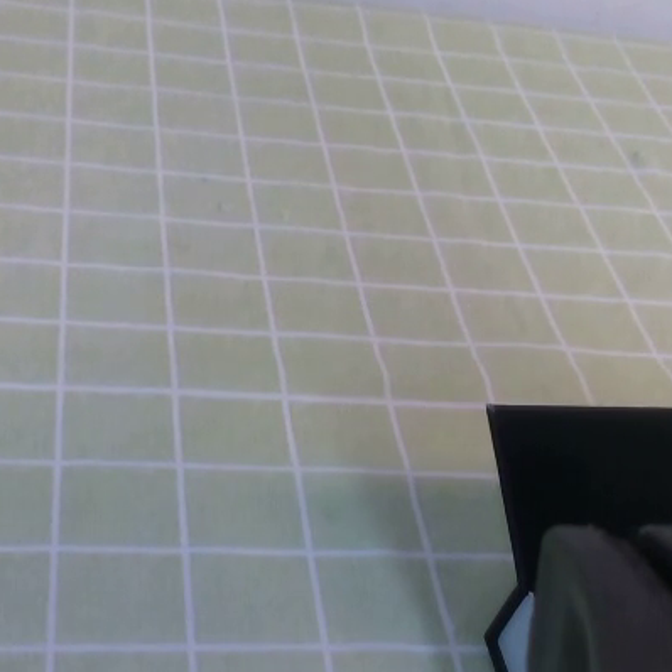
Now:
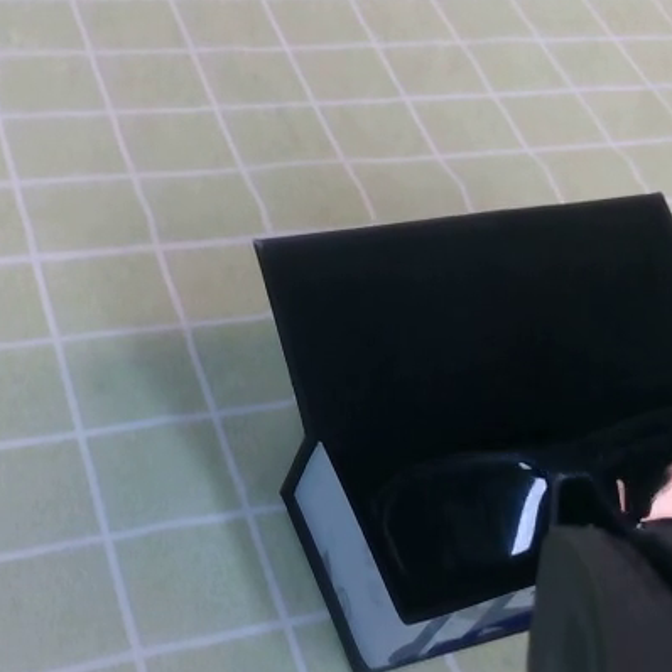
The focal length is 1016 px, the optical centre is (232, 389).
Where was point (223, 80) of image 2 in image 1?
[460, 267]
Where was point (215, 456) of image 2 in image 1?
[427, 593]
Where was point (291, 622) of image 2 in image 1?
out of view
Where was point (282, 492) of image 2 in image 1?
[486, 636]
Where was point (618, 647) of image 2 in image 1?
on the gripper
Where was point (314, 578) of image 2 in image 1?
out of view
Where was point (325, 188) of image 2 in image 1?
[545, 370]
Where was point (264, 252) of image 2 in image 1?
[495, 415]
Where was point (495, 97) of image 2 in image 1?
out of view
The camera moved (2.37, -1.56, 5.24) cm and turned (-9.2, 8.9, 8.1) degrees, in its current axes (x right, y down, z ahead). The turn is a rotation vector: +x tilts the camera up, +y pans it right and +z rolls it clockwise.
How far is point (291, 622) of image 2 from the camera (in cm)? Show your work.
Same point in image 1: out of view, so can't triangulate
Depth ≈ 31.5 cm
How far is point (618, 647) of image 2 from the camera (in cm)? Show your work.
Same point in image 1: it moves with the camera, so can't triangulate
Depth ≈ 8.5 cm
